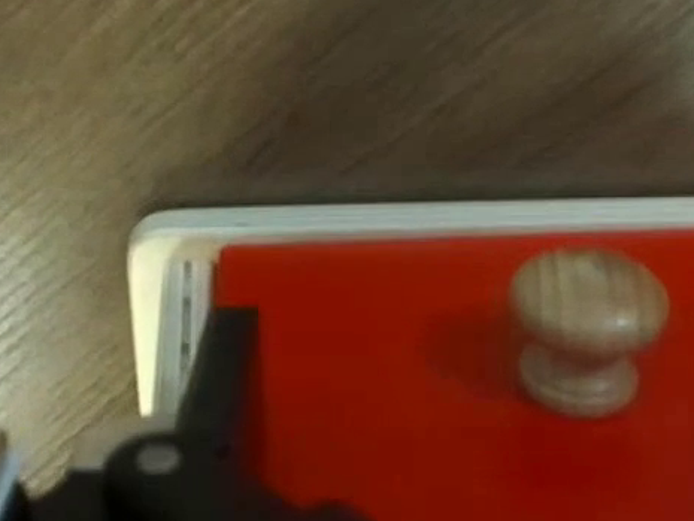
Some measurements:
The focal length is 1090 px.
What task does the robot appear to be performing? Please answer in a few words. Possibly manipulating a red, white-edged object
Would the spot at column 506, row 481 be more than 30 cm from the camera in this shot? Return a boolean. false
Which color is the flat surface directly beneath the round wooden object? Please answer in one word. Red
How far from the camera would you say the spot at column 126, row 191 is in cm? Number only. 21.0
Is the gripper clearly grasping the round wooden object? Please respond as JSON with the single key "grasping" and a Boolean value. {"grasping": false}
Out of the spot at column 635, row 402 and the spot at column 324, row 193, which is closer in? spot at column 635, row 402
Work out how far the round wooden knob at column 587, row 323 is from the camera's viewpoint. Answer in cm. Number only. 15.4
